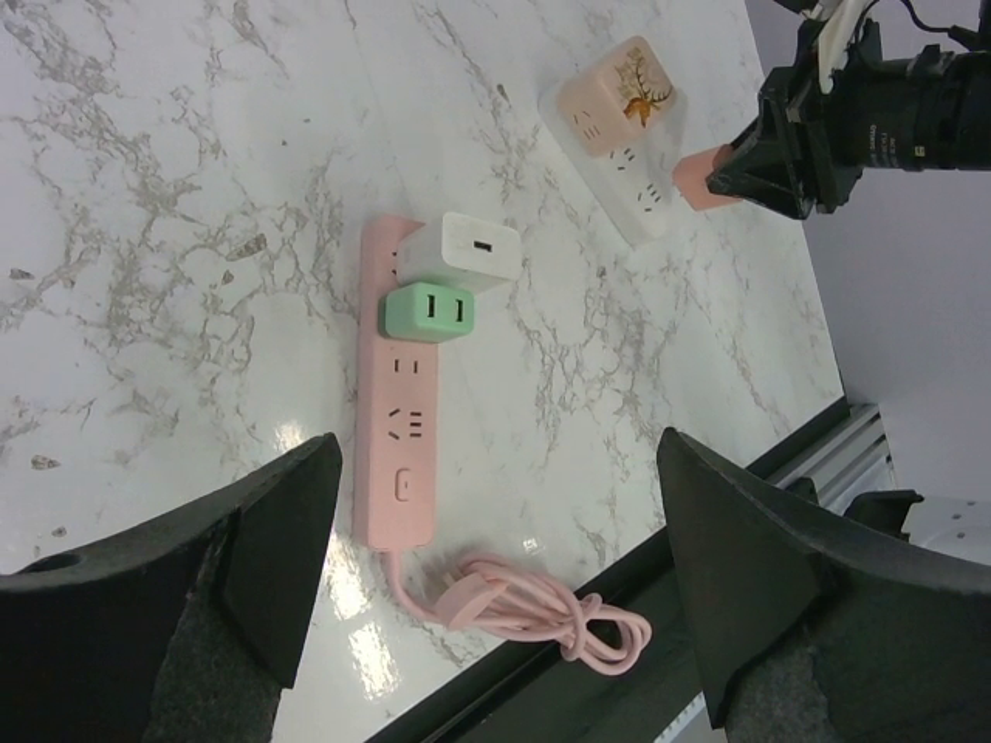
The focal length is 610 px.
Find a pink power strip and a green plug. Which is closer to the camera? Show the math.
Pink power strip: at (397, 370), depth ~ 36.5 cm
Green plug: at (425, 313), depth ~ 32.9 cm
Depths: 32.9 < 36.5
Closer to the camera: green plug
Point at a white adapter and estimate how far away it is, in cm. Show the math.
Position in the image: (462, 251)
Edge pixels: (401, 244), (520, 260)
Size in the image = sqrt((520 - 401)**2 + (260 - 244)**2) = 120 px
True size ~ 7.2 cm
Depth = focal length * true size / size in the image = 610 * 7.2 / 120 = 36.6 cm
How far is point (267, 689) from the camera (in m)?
0.104
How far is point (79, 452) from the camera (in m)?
0.293
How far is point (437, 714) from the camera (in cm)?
39.3
